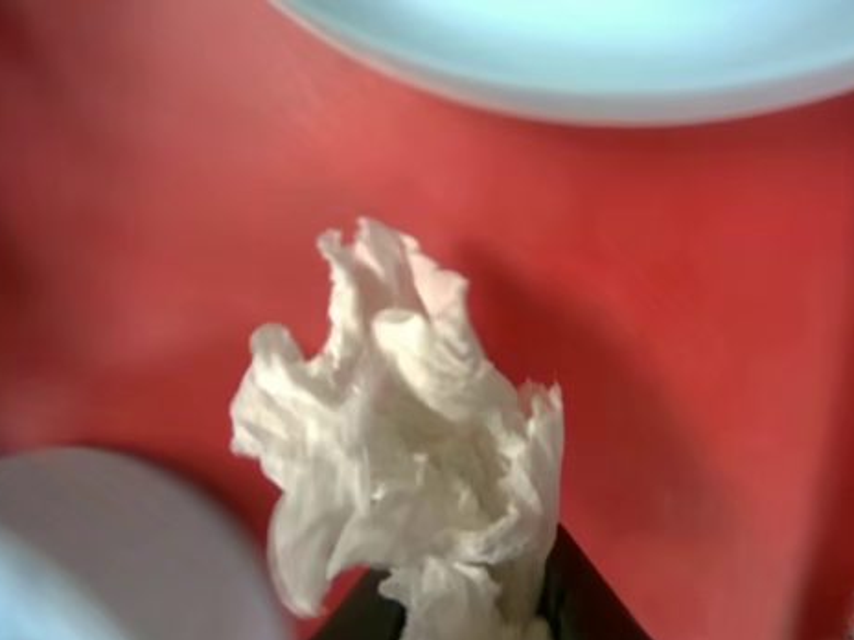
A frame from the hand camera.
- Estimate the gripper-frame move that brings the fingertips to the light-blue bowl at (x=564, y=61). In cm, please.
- right: 1.3 cm, up: 7.0 cm and forward: 3.4 cm
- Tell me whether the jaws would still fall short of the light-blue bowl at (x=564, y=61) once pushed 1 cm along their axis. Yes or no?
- yes
